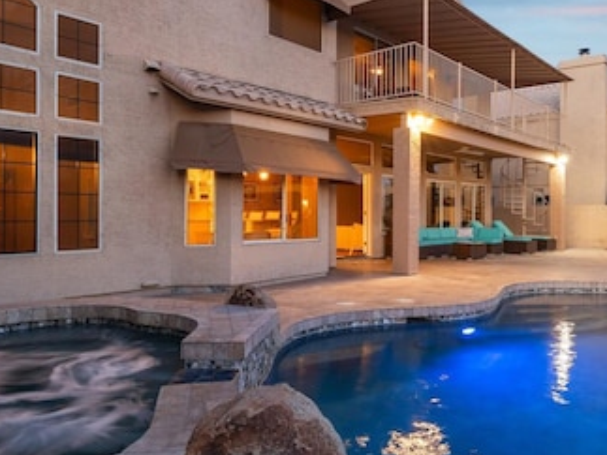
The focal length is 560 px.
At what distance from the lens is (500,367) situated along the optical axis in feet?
26.8

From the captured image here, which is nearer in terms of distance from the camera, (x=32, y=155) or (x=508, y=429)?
(x=508, y=429)

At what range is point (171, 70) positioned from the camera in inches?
435

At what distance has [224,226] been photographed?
38.1ft

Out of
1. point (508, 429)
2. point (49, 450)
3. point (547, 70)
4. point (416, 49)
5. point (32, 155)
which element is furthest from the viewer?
point (547, 70)

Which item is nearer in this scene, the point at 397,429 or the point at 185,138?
the point at 397,429

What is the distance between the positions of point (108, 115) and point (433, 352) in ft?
23.7

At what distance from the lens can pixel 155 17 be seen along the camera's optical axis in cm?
1129

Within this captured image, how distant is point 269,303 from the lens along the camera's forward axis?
893 centimetres

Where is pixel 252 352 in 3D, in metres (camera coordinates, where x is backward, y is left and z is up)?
(-6.79, 0.59, -1.49)

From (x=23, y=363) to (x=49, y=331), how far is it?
175cm

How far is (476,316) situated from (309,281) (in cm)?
414

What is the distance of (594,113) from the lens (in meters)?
24.1

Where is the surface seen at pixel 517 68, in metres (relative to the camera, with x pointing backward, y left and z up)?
(-19.12, -7.56, 5.60)

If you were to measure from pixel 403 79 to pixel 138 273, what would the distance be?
8.80 metres

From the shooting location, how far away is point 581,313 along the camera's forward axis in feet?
37.7

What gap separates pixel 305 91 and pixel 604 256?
1316 centimetres

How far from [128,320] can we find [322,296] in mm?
3652

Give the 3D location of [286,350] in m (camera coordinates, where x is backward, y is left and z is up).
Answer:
(-8.57, 0.23, -1.86)

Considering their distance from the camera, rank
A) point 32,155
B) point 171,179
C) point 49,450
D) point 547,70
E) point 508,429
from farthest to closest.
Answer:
point 547,70, point 171,179, point 32,155, point 508,429, point 49,450

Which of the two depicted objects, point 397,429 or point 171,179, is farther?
point 171,179

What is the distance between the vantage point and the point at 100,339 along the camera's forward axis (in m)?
8.69

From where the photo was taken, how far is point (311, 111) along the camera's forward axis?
12657 mm
